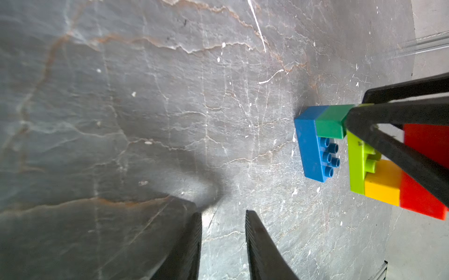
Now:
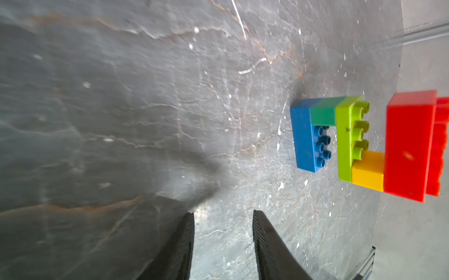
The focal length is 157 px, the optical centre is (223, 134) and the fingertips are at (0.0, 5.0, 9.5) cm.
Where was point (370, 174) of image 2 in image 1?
[384, 189]
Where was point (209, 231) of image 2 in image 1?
[228, 232]
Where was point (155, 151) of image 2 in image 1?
[185, 154]
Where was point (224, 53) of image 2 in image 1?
[246, 65]
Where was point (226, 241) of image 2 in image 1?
[243, 243]
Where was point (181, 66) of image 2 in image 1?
[210, 77]
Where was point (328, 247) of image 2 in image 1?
[339, 258]
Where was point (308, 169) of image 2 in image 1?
[315, 179]
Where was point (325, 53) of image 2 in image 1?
[338, 64]
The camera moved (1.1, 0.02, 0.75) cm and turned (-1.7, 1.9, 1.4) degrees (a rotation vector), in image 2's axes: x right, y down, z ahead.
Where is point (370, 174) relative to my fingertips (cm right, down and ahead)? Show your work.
Match in image 1: (384, 189)
Lens distortion: small
Without the rotation = (384, 189) rotated by (1.7, -1.9, -1.4) degrees = (373, 178)
Disparity in y = 178 - 174 = 4 px, too small to triangulate
Estimated depth: about 11.9 cm
Right of the camera = (x - centre x) * depth / focal length = (370 - 223) * 11.9 / 157 = 11.1 cm
Down from the camera = (y - centre y) * depth / focal length = (174 - 134) * 11.9 / 157 = 3.0 cm
From the fingertips = (right, down, depth) - fingertips = (11.1, 3.0, 11.9) - (0.0, 5.0, 9.5) = (11.1, -2.0, 2.4) cm
Would the fingertips close on that exact spot? no
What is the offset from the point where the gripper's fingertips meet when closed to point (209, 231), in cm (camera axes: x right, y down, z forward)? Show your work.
Match in image 1: (228, 232)
Lens distortion: small
Without the rotation = (228, 232) rotated by (1.7, -1.9, -1.4) degrees = (225, 225)
Disparity in x = 225 - 209 = 16 px
Pixels from centre = 225 - 223 = 2 px
Depth = (focal length * move right - pixels from centre * move ahead) / disparity = (157 * 1.1 - 2 * 0.75) / 16 = (172.7 - 1.5) / 16 = 171.2 / 16 = 10.7 cm
Right of the camera: about -1.0 cm
Down from the camera: about 6.2 cm
From the fingertips = (right, down, depth) - fingertips = (-1.0, 6.2, 10.7) - (0.0, 5.0, 9.5) = (-1.0, 1.2, 1.2) cm
Would the fingertips close on that exact spot? maybe
